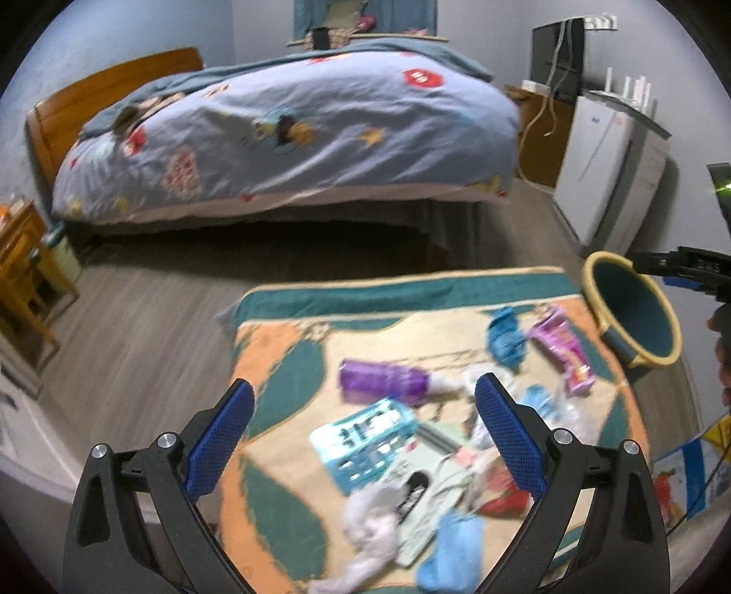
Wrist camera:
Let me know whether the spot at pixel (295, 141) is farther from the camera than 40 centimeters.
yes
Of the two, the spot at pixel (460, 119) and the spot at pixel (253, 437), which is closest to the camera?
the spot at pixel (253, 437)
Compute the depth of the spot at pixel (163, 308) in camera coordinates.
about 68.0 centimeters
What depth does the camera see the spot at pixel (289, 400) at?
about 28.0 centimeters
